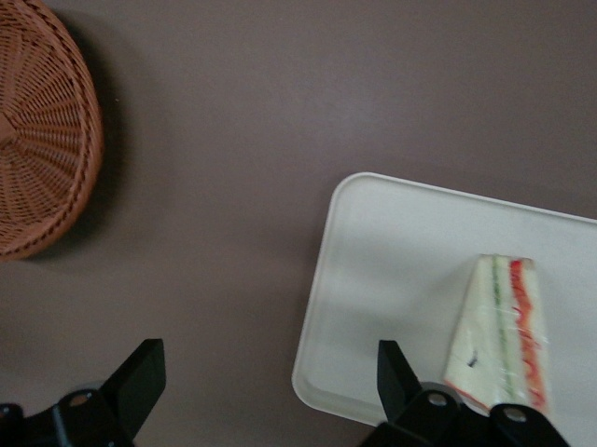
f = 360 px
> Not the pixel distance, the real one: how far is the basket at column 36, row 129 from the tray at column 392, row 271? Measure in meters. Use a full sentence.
The vector from the basket at column 36, row 129 to the tray at column 392, row 271 has a length of 0.420 m.
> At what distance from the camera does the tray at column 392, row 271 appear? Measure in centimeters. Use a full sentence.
The range from the camera to the tray at column 392, row 271 is 37.2 cm.
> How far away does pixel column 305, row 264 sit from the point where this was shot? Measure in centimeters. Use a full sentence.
Pixel column 305, row 264 appears at a camera distance of 38.9 cm.
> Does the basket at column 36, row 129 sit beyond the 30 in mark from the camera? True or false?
false
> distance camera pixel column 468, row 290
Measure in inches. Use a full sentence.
The distance between the lens and pixel column 468, row 290 is 14.2 in.
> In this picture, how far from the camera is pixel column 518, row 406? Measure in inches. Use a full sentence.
Relative to the camera, pixel column 518, row 406 sits at a depth of 3.8 in.
